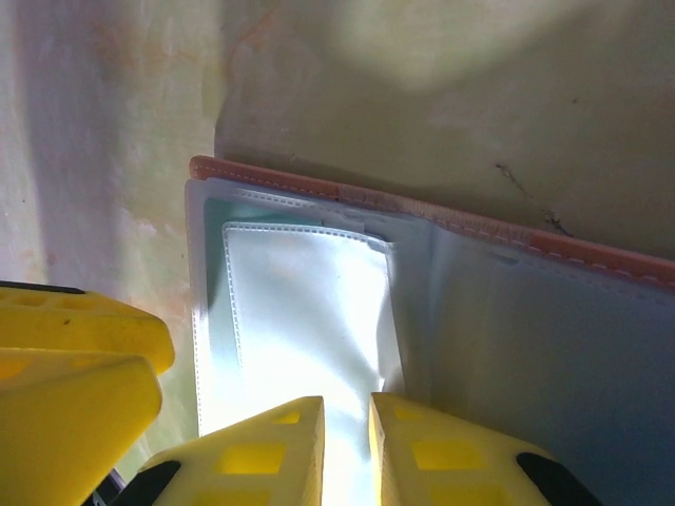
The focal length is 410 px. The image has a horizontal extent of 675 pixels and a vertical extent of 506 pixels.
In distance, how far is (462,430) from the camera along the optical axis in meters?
0.071

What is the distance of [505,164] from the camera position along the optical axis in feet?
0.232

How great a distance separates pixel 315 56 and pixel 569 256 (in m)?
0.068

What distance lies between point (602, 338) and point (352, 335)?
0.049m

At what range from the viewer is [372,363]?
0.093 m

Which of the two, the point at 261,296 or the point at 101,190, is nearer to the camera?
the point at 261,296

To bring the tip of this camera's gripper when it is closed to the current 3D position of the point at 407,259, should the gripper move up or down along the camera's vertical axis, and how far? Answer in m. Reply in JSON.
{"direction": "up", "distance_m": 0.035}

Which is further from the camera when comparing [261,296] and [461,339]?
[261,296]

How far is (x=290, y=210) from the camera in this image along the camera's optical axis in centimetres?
9.5

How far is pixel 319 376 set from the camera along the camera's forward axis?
0.105 metres

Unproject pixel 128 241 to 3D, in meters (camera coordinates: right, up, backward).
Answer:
(-0.098, 0.005, -0.188)

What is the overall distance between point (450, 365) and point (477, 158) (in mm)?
41

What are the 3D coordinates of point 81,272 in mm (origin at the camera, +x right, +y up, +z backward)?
(-157, -11, -246)

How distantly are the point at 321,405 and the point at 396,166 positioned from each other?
52 mm

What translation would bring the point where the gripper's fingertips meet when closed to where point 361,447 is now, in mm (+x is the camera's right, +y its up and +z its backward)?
(4, -13, -11)

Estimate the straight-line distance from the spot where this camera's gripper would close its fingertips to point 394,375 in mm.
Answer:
14

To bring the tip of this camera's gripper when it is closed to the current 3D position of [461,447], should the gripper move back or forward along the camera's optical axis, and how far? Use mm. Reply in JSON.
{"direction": "back", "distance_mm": 23}

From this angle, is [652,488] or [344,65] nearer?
[652,488]

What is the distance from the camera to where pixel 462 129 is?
7.5cm

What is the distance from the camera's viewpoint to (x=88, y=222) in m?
0.220

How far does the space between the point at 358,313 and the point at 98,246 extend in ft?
0.599

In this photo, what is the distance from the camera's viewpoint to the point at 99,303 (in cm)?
12.7

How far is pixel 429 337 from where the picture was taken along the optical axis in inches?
3.34

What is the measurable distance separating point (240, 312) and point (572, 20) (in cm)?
9.7

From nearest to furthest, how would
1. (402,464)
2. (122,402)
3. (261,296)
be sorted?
(402,464)
(122,402)
(261,296)

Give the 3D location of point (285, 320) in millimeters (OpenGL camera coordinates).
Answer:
(-14, -17, -106)

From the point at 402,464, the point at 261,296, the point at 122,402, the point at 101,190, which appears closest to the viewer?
the point at 402,464
